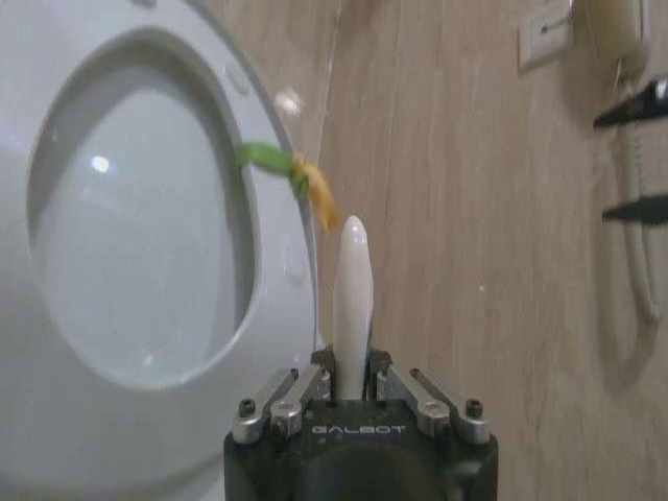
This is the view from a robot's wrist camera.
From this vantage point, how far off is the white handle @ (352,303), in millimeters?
179 millimeters
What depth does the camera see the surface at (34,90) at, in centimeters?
26.0 centimeters
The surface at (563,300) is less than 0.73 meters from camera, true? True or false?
true
